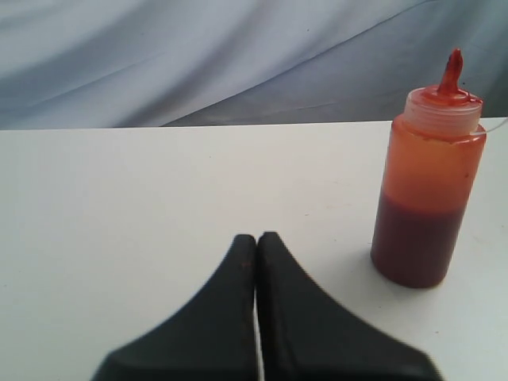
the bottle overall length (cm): 20.6
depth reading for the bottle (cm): 30.7
